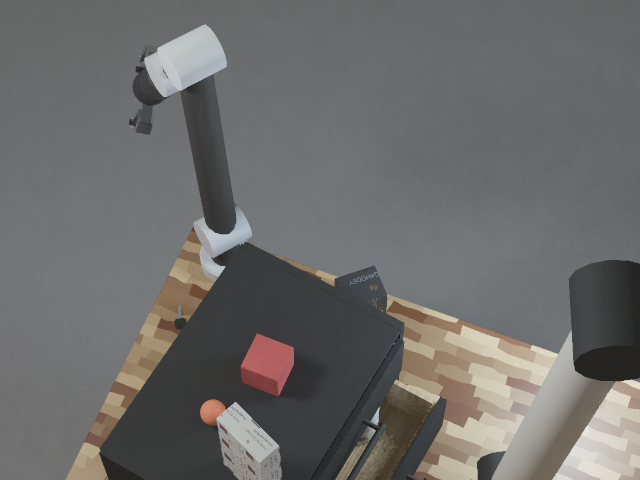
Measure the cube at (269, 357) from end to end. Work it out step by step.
Physical size ≈ 7.9 cm
Edge pixels: (257, 388), (276, 341)
Size in pixels = √((276 - 257)² + (388 - 341)²) = 51 px
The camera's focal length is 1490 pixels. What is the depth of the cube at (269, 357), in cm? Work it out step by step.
Distance = focal length × physical size / size in pixels = 1490 × 7.9 / 51 = 230.8 cm
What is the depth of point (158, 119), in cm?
375.6
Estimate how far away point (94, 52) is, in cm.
385.7
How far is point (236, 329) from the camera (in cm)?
231.7
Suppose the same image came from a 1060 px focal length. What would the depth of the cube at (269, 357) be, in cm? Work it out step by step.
Distance = focal length × physical size / size in pixels = 1060 × 7.9 / 51 = 164.2 cm
